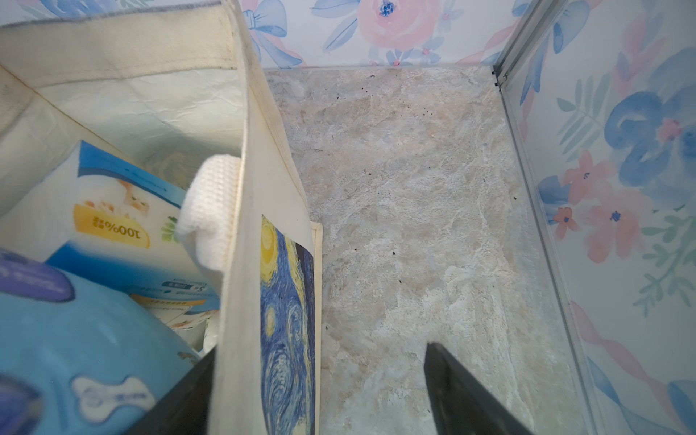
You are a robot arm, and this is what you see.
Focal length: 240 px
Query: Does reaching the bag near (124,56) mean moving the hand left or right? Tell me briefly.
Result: That's left.
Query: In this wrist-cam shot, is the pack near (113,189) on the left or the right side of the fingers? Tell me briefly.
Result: Left, as far as I can tell.
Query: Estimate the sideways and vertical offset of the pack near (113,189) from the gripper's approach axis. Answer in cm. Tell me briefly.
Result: It's 11.6cm left and 4.4cm up in the gripper's frame.
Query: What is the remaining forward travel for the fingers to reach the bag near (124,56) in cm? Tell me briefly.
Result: That'd be 9.6cm.
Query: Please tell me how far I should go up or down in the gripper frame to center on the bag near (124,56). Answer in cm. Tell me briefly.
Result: It's 10.3cm up in the gripper's frame.
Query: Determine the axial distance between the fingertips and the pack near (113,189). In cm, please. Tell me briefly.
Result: 5.7cm from the fingertips.
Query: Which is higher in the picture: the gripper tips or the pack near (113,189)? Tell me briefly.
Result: The pack near (113,189) is higher in the picture.
